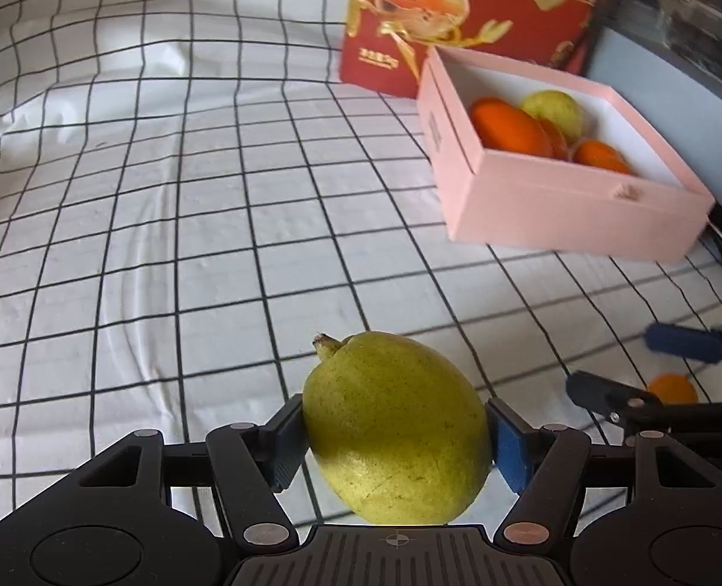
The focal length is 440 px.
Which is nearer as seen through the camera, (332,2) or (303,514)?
(303,514)

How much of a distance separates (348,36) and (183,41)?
0.158 metres

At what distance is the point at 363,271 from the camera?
24.5 cm

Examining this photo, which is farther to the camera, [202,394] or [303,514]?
[202,394]

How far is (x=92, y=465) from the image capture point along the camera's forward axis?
0.074 m

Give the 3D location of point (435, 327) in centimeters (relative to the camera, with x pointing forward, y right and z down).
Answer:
(22.4, 3.8, 1.8)

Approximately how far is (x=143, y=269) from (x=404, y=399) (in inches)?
7.18

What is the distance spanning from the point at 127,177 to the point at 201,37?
155 millimetres

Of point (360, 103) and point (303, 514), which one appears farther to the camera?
point (360, 103)

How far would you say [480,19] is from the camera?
333mm

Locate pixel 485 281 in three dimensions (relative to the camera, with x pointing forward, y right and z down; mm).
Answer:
(249, 72, -7)

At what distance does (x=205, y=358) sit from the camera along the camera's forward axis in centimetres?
19.8

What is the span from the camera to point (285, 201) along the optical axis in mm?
279

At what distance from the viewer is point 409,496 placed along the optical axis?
109mm

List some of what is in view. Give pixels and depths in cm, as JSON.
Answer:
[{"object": "yellow-green pear", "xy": [395, 430], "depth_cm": 11.2}, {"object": "box", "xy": [566, 206], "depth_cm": 24.5}]

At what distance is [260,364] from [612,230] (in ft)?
0.771

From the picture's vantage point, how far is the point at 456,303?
23.6 cm

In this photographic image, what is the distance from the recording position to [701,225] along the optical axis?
9.89 inches
